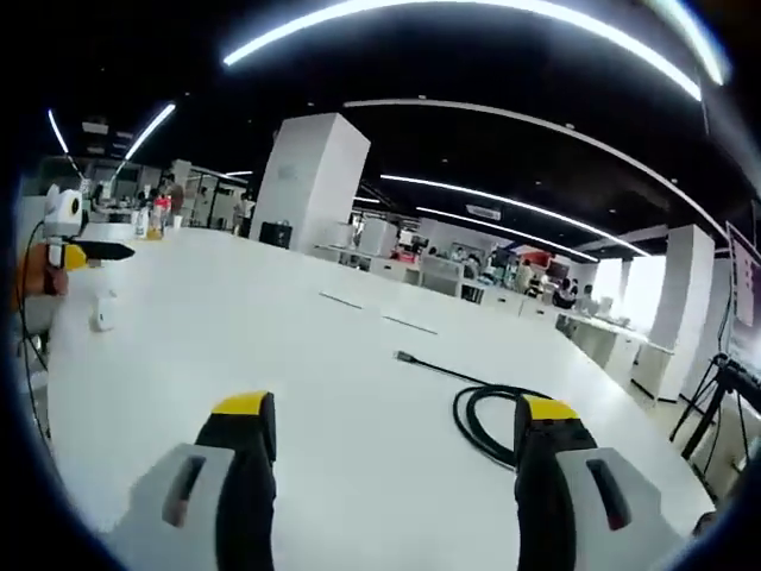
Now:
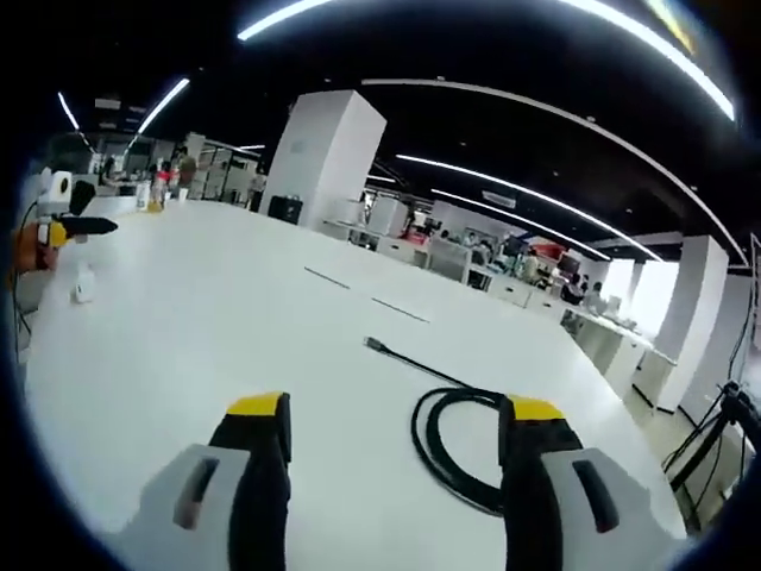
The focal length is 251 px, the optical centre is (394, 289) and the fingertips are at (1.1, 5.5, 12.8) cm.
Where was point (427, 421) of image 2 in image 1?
[466, 413]
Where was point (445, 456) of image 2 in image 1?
[488, 437]
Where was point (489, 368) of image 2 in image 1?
[502, 369]
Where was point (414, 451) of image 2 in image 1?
[462, 437]
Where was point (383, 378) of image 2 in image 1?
[413, 385]
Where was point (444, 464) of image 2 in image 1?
[489, 443]
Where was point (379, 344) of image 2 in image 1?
[409, 356]
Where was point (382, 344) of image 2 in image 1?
[411, 356]
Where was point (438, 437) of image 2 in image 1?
[478, 424]
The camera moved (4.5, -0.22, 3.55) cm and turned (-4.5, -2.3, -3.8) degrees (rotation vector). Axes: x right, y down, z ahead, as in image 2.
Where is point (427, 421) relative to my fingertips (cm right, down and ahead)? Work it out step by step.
In image 1: (466, 413)
Lens distortion: too large to triangulate
Depth by eye ≈ 19.2 cm
Right of the camera ≈ 2.8 cm
Down from the camera ≈ 11.2 cm
Offset = (right, down, depth) - fingertips = (2.8, 11.2, 19.2) - (1.1, 5.5, 12.8) = (1.7, 5.7, 6.4) cm
Is that point where the fingertips would close? no
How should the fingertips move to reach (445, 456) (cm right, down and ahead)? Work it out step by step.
In image 1: (488, 437)
Lens distortion: too large to triangulate
Depth by eye ≈ 15.6 cm
Right of the camera ≈ 3.8 cm
Down from the camera ≈ 12.5 cm
Offset = (right, down, depth) - fingertips = (3.8, 12.5, 15.6) - (1.1, 5.5, 12.8) = (2.7, 7.0, 2.8) cm
Is that point where the fingertips would close? no
